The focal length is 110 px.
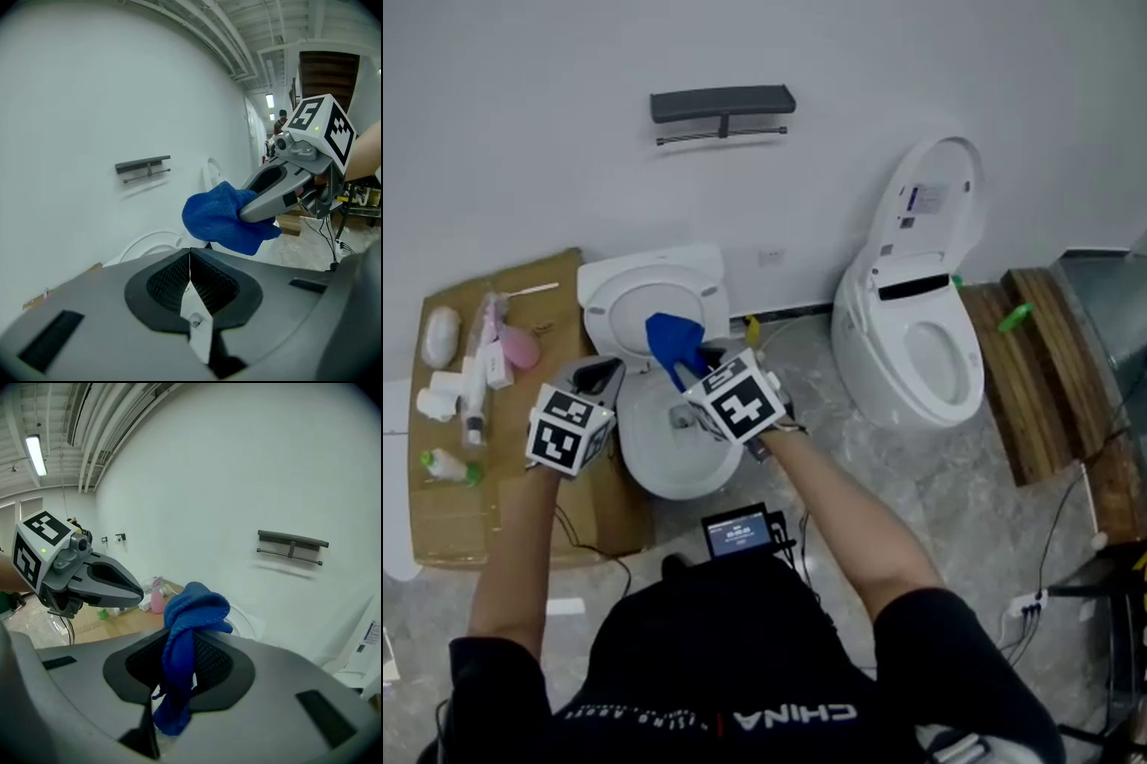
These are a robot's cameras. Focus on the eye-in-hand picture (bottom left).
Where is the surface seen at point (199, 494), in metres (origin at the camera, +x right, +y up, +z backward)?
(0.064, 0.499, -0.622)

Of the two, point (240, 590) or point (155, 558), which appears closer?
point (240, 590)

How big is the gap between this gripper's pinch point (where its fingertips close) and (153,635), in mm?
29

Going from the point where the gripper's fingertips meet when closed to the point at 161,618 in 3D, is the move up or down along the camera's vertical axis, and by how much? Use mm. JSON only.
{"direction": "down", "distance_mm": 200}

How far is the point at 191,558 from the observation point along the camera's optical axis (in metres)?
0.802

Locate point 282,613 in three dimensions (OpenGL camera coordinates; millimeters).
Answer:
(507, -216, -508)

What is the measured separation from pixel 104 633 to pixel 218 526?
846 millimetres

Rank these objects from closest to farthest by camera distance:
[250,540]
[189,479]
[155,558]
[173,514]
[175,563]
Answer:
[250,540] < [189,479] < [173,514] < [175,563] < [155,558]

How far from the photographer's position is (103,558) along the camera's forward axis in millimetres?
157

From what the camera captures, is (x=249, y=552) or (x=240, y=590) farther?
(x=240, y=590)

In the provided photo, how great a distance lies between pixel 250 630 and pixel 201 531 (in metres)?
0.601

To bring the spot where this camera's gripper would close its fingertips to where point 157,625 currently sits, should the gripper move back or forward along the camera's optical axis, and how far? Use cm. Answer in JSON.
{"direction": "forward", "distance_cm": 43.4}

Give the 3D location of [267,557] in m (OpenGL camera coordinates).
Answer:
(0.386, 0.079, -0.505)

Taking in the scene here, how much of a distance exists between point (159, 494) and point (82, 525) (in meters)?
3.165

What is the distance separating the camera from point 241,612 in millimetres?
384

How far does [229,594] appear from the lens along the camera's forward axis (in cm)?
68.7

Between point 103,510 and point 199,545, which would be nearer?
point 199,545

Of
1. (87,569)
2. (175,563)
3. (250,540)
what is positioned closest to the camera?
(87,569)

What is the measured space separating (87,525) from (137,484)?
2.738 meters

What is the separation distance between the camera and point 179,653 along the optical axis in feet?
0.292

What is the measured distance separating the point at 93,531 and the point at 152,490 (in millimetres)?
2949

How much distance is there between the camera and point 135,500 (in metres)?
1.065

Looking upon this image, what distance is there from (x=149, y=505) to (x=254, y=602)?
1.176 meters

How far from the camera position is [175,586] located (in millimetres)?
938

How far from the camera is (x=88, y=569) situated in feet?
0.406

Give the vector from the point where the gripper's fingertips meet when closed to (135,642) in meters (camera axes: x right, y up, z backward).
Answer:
(-0.023, 0.004, 0.040)

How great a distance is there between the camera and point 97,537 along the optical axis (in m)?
2.554
